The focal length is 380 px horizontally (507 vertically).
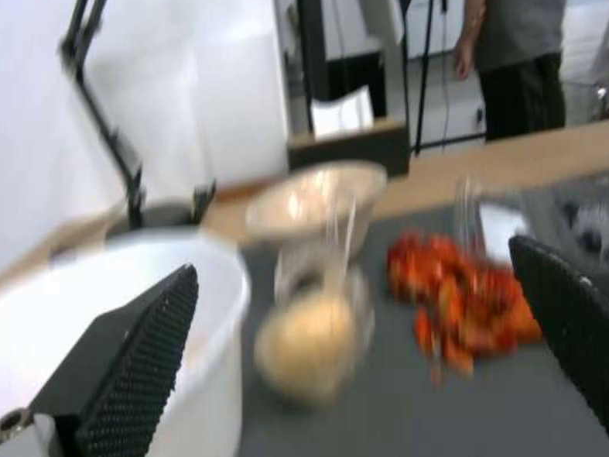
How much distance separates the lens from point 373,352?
32.0 centimetres

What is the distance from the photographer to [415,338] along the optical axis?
0.323m

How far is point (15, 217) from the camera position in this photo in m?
0.842

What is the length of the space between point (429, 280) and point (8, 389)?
35.4cm

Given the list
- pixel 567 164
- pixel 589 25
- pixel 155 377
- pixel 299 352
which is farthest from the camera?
pixel 589 25

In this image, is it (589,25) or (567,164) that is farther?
(589,25)

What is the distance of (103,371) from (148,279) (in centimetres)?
28.7

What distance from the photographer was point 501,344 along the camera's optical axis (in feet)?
0.947

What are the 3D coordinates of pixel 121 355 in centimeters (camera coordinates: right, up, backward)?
(-3.9, -2.0, -8.1)

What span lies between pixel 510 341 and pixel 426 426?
3.69 inches

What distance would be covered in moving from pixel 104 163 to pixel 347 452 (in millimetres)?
757

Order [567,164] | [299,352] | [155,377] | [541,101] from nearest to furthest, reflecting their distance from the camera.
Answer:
[155,377] → [299,352] → [567,164] → [541,101]

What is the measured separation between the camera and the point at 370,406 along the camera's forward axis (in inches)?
10.84

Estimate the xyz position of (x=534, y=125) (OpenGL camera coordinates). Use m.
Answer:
(0.776, 0.259, -1.234)

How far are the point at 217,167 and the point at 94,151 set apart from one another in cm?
25.8

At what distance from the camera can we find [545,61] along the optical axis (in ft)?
3.903

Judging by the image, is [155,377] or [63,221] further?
[63,221]

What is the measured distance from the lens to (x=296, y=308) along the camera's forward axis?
269 millimetres

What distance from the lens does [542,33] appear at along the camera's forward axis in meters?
1.169

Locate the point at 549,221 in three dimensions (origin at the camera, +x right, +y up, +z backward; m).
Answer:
(0.276, 0.005, -0.412)

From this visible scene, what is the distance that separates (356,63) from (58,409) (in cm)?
287.0

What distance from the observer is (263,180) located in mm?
828

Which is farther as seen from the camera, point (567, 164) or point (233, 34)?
point (233, 34)
